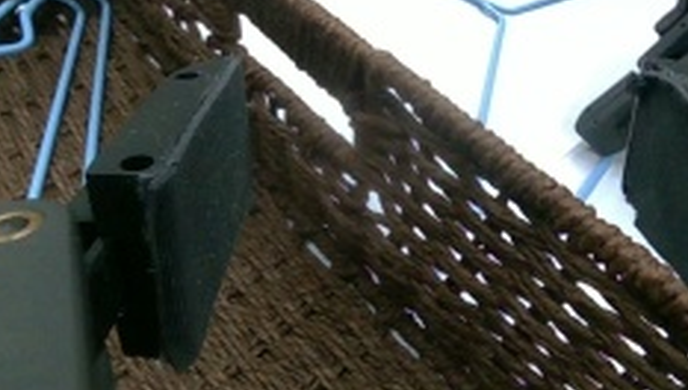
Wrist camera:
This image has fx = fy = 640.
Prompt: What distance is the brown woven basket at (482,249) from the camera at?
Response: 19.1 cm

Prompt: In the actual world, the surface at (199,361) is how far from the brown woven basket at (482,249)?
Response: 12.1 cm

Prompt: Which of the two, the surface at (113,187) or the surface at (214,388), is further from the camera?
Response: the surface at (214,388)

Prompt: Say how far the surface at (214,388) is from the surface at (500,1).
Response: 29.1 cm

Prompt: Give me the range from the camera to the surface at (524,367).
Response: 20.0 cm

